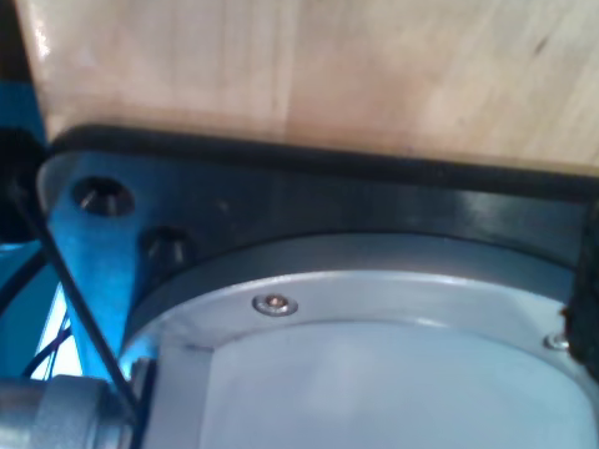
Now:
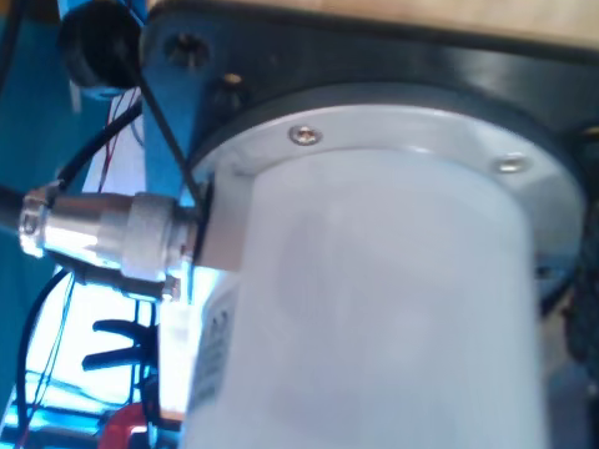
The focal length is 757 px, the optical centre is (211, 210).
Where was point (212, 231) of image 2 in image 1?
[155, 431]
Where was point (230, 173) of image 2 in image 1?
[178, 347]
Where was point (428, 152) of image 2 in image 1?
[445, 317]
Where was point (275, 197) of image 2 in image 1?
[237, 385]
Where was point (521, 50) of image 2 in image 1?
[574, 193]
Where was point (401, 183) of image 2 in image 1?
[411, 370]
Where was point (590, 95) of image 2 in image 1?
out of view
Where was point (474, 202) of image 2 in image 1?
[515, 389]
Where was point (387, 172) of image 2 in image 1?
[391, 352]
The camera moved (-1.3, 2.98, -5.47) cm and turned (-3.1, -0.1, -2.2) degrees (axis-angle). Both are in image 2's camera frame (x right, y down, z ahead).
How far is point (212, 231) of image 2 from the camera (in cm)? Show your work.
Match in image 1: (155, 431)
Lens distortion: small
Without the rotation = (155, 431) rotated by (3.1, 0.1, 2.2) degrees = (150, 385)
Shift in y = 385 - 231 = 154 px
Pixels from centre = 385 - 210 = 175 px
Depth = (focal length × move down - pixels from centre × move ahead) / shift = (757 × 2.98 - 175 × (-5.47)) / 154 = (2255.86 - (-957.25)) / 154 = 3213.11 / 154 = 20.9 cm
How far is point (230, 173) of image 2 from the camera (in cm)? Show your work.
Match in image 1: (178, 347)
Lens distortion: small
Without the rotation = (178, 347) rotated by (3.1, 0.1, 2.2) degrees = (175, 304)
Shift in y = 304 - 173 = 131 px
Pixels from centre = 304 - 210 = 94 px
Depth = (focal length × move down - pixels from centre × move ahead) / shift = (757 × 2.98 - 94 × (-5.47)) / 131 = (2255.86 - (-514.18)) / 131 = 2770.04 / 131 = 21.1 cm
